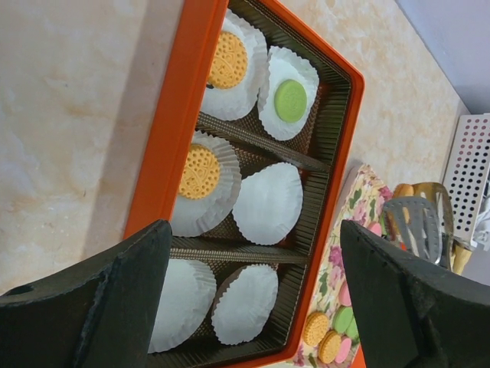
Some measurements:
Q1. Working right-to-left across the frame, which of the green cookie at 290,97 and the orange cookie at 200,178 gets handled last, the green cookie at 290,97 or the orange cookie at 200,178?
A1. the orange cookie

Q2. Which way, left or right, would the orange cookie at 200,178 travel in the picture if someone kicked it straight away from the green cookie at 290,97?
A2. left

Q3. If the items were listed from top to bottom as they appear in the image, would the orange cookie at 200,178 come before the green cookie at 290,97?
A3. no

